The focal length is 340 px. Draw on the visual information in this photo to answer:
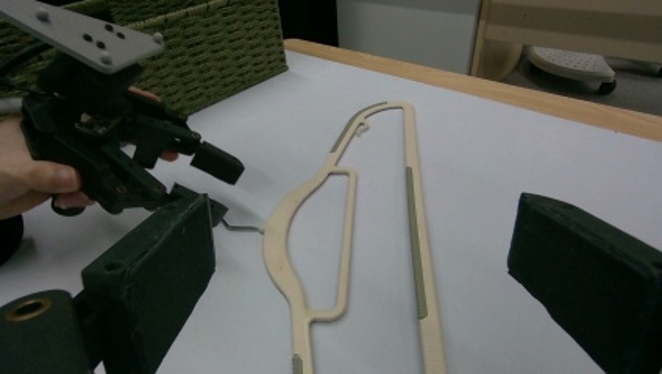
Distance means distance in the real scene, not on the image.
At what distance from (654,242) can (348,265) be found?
209 millimetres

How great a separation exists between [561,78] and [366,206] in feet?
6.089

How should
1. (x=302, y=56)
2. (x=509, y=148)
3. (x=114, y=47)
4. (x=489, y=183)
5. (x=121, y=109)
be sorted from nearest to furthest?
(x=114, y=47), (x=121, y=109), (x=489, y=183), (x=509, y=148), (x=302, y=56)

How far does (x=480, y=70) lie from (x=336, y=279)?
149.0 centimetres

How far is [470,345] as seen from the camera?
7.57 inches

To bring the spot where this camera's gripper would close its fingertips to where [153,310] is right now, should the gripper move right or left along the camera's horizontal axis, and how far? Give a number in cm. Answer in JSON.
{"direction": "left", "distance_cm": 4.3}

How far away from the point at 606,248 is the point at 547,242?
0.050 ft

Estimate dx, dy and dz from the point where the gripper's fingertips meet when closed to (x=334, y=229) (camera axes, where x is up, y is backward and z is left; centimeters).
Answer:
(-2.8, -15.8, 0.5)

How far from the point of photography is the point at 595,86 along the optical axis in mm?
1579

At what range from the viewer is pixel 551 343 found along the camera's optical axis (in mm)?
188

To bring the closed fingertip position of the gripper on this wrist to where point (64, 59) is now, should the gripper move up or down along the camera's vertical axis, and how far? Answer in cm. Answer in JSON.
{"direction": "up", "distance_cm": 8.3}

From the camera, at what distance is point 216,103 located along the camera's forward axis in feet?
1.543

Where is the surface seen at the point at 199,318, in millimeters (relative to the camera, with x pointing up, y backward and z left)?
(-87, -222, 86)

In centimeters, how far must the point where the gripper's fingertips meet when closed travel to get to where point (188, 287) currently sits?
5.6

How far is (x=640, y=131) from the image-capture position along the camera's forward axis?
0.356 m

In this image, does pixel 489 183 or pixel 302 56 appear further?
pixel 302 56

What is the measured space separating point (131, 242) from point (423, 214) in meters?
0.231

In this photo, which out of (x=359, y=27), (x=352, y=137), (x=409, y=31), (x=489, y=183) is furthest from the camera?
(x=359, y=27)

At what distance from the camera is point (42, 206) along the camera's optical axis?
1.091 feet

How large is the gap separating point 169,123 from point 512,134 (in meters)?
0.320

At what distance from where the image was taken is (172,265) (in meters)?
0.072

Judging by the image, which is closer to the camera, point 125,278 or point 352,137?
point 125,278

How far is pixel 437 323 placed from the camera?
0.200 metres

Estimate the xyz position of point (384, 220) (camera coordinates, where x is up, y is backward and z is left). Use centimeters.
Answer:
(-2.7, -27.2, -4.4)

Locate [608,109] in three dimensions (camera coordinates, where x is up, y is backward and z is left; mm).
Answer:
(90, -395, -326)

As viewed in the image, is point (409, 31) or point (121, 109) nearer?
point (121, 109)

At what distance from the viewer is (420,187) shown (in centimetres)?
29.6
